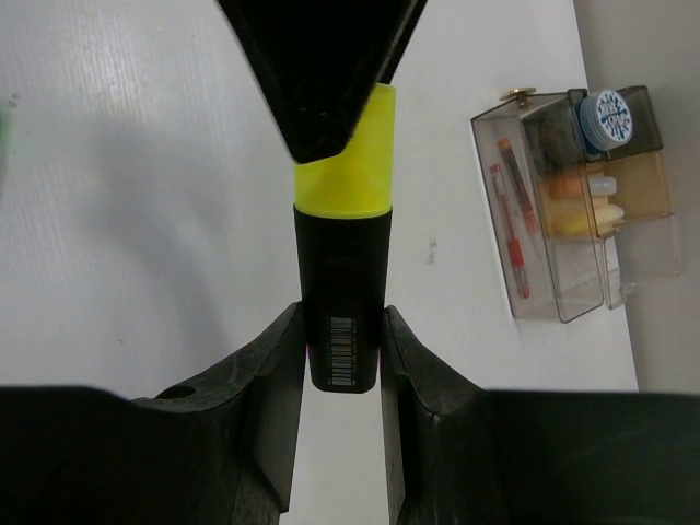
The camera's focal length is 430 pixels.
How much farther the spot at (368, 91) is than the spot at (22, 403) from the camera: 5.1 cm.
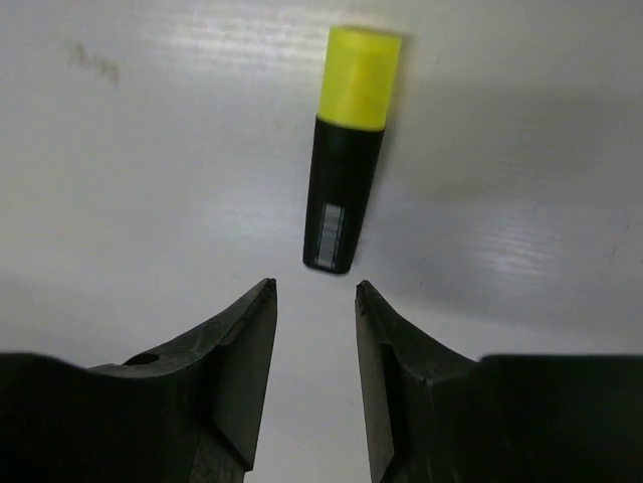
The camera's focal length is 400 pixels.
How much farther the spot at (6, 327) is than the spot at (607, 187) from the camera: 13.8 cm.
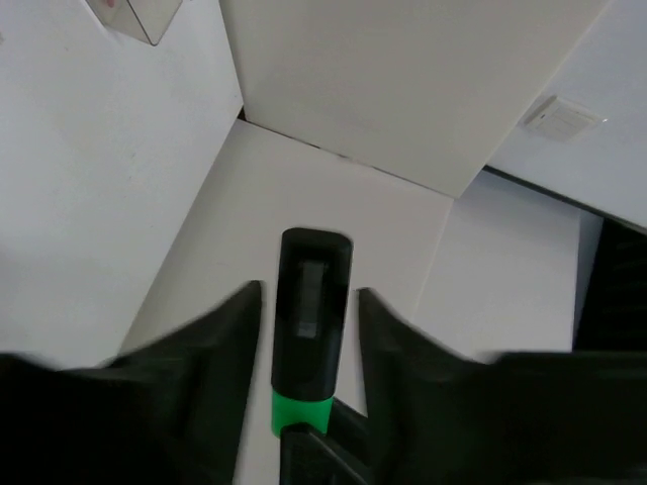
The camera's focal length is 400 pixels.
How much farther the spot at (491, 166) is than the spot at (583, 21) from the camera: 36.9 cm.
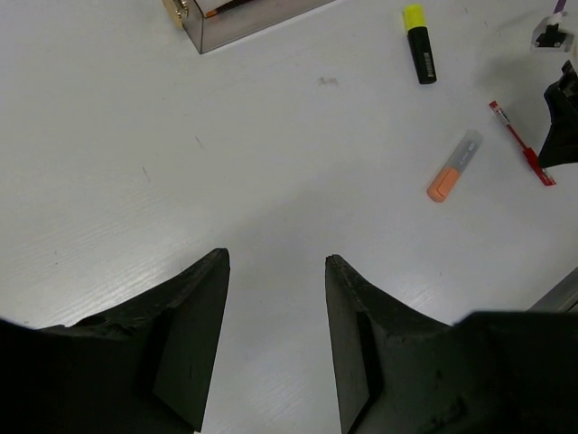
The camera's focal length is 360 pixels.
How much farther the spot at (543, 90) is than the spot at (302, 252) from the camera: 13.8 cm.
